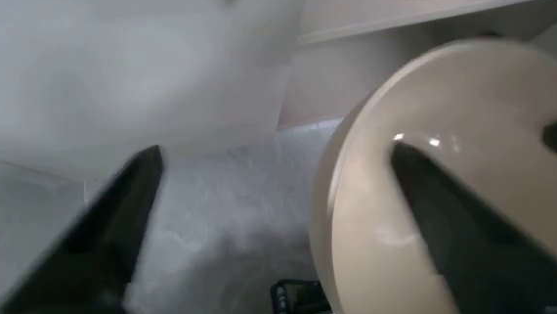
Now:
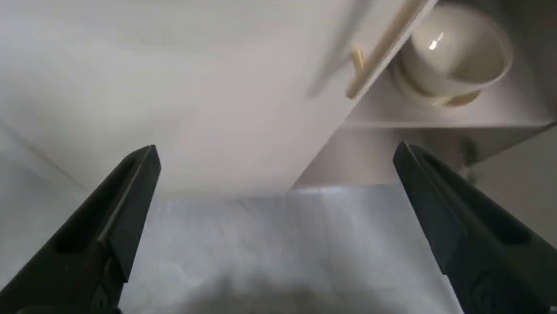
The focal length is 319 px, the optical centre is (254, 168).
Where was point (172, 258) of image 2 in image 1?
[166, 226]
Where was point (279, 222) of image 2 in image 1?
[276, 169]
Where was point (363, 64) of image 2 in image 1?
out of view
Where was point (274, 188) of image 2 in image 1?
[255, 134]
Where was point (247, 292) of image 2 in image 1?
[252, 249]
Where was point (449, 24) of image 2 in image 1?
out of view
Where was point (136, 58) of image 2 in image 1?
out of view
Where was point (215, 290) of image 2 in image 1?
[217, 251]
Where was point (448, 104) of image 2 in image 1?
out of view
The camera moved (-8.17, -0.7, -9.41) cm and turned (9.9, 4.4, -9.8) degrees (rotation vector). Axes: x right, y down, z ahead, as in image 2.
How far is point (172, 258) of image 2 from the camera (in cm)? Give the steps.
Same point in image 1: (166, 226)
Lens distortion: small
With the camera's turn undone = (166, 226) rotated by (-9.9, -4.4, 9.8) degrees = (120, 268)
Shift in x = 120 - 172 = -52 px
Pixels from centre = 120 - 254 = -134 px
Depth = (focal length * move right - pixels from centre * move ahead) / shift = (319 * (-8.17) - (-134) * (-9.41)) / (-52) = (-2606.23 - 1260.94) / (-52) = -3867.17 / (-52) = 74.4 cm
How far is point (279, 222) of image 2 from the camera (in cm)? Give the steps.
Same point in image 1: (276, 169)
Lens distortion: small
With the camera's turn undone = (276, 169) rotated by (-9.9, -4.4, 9.8) degrees = (246, 226)
Shift in x = 246 - 279 = -33 px
Pixels from centre = 246 - 254 = -8 px
Depth = (focal length * move right - pixels from centre * move ahead) / shift = (319 * (-8.17) - (-8) * (-9.41)) / (-33) = (-2606.23 - 75.28) / (-33) = -2681.51 / (-33) = 81.3 cm
